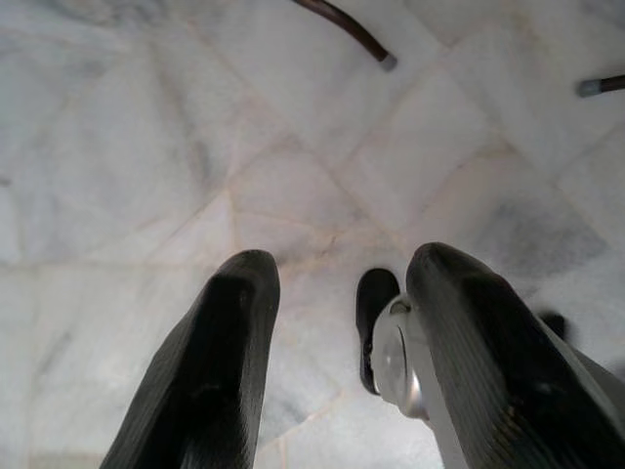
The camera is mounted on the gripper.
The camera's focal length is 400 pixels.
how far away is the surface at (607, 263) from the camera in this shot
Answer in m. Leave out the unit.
0.647

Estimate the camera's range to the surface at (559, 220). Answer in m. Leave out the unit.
0.655

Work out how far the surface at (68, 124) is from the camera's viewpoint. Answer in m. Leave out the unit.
0.770

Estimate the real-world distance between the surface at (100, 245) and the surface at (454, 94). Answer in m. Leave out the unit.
0.670

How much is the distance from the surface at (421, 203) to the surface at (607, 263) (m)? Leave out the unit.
0.317

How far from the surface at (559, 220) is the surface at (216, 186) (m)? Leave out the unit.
0.580

